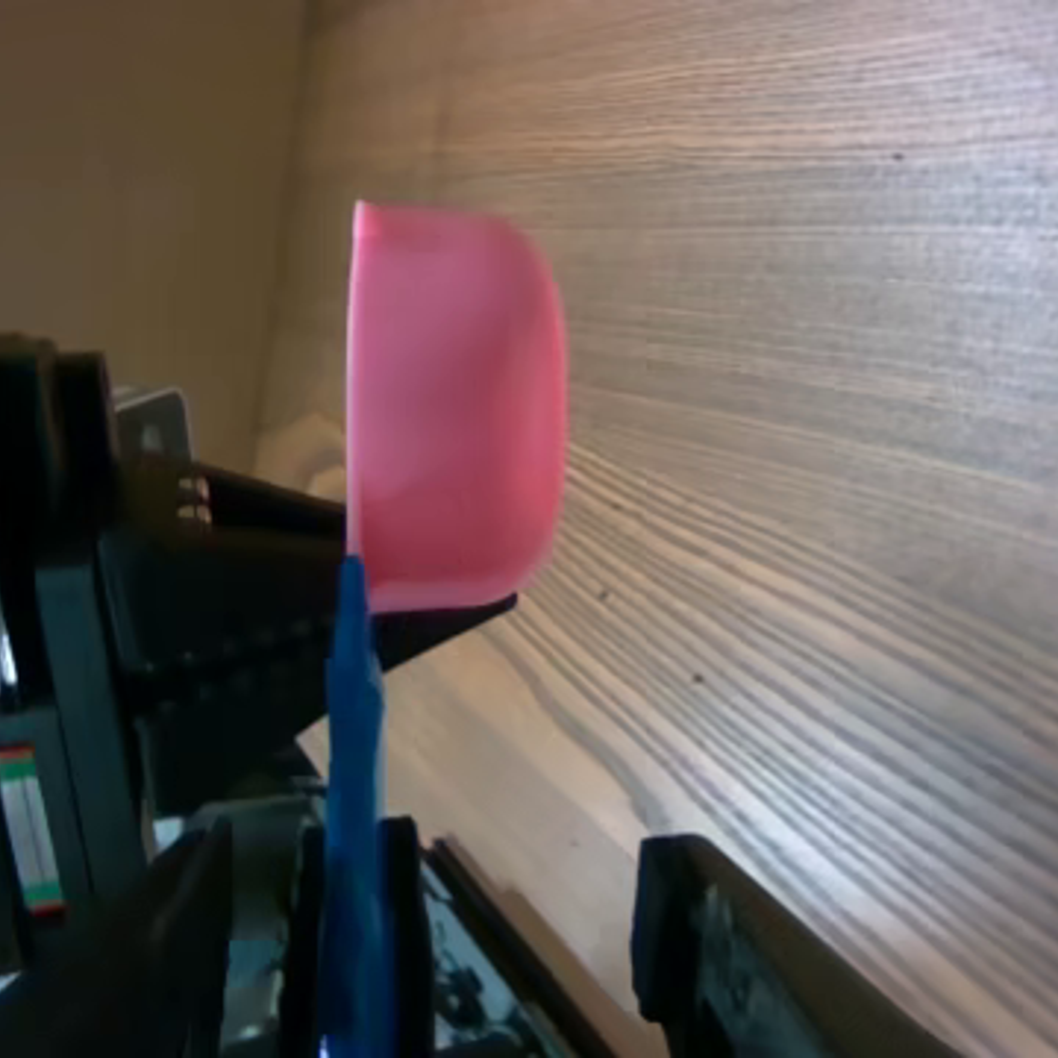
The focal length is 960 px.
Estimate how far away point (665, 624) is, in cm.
37.3
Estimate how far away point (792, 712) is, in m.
0.319
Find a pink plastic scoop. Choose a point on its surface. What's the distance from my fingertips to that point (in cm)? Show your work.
Where the fingertips would meet: pixel (446, 877), depth: about 9.5 cm
Pink plastic scoop: pixel (454, 312), depth: about 13.8 cm
Forward = object depth - fingertip depth = 13.8 - 9.5 = 4.3 cm
Right of the fingertips: about 0.1 cm
Down from the fingertips: about -6.6 cm
Total distance = sqrt(forward^2 + right^2 + down^2) = sqrt(4.3^2 + 0.1^2 + (-6.6)^2) = 7.9 cm
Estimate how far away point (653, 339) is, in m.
0.381
